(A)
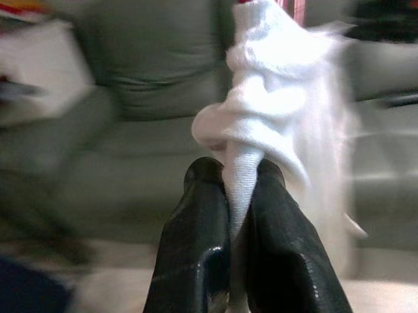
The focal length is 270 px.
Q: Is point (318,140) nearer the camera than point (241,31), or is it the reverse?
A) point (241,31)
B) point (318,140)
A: A
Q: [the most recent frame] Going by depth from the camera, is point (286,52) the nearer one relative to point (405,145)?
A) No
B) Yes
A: B
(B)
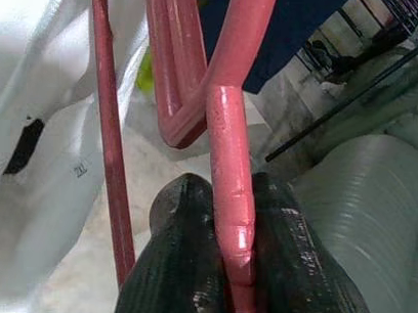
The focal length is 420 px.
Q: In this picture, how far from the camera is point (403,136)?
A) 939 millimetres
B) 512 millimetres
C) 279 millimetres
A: A
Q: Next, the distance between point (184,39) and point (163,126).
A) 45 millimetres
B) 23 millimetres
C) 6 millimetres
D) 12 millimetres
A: B
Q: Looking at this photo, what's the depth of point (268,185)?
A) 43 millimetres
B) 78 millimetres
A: B
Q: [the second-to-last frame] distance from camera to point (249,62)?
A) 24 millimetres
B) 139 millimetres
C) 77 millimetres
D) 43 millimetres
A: C
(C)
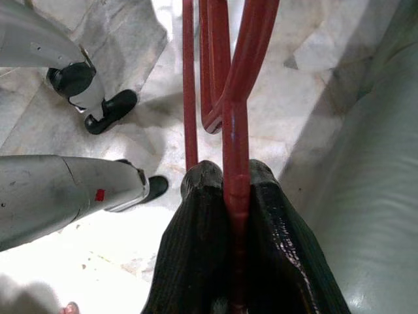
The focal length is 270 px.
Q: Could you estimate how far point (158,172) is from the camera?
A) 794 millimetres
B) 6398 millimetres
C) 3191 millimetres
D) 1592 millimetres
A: A
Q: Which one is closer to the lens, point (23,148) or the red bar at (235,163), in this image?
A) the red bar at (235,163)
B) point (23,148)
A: A
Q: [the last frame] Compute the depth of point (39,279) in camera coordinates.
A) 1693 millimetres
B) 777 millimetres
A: B
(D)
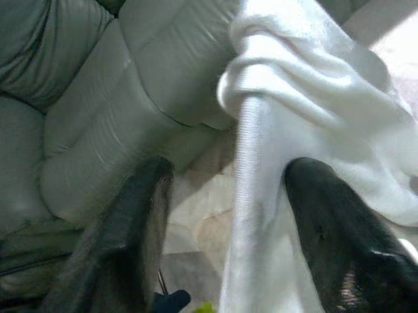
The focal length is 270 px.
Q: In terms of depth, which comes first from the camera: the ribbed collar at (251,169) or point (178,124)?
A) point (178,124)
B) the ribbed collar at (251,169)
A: B
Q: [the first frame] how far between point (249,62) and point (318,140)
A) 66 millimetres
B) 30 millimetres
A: A
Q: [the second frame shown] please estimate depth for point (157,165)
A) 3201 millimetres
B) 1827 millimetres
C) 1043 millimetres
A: C
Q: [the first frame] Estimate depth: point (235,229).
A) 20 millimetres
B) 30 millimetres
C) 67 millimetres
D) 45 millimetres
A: C
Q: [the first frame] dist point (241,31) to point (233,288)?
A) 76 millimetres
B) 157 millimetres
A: A
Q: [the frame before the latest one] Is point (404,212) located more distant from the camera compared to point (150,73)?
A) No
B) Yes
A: A
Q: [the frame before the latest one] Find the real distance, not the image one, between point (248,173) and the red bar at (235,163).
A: 4 millimetres
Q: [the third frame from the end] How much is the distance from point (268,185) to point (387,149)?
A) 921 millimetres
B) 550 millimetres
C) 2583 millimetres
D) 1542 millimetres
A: A
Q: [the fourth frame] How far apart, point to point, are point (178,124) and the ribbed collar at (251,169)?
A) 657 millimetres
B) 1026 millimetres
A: A
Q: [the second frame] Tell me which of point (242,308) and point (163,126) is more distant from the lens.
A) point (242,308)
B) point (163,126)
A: B
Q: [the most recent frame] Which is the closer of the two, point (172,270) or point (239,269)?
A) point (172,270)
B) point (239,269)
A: B
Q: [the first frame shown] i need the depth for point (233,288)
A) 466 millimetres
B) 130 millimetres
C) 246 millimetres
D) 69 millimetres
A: D
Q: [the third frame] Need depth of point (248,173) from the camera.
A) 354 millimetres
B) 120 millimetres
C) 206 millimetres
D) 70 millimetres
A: D
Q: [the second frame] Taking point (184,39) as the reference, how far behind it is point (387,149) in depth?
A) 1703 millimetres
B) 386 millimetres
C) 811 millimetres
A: C
